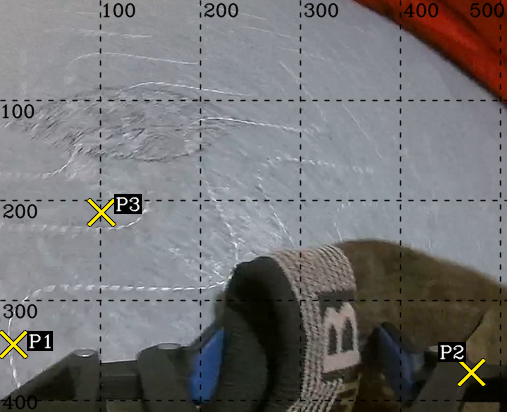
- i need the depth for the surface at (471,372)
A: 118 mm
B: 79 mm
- B
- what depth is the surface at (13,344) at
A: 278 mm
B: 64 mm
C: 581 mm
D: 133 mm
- D
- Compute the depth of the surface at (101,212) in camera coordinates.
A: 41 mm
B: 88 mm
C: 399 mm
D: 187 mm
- D
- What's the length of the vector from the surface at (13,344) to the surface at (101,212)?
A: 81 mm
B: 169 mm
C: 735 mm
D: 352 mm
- A
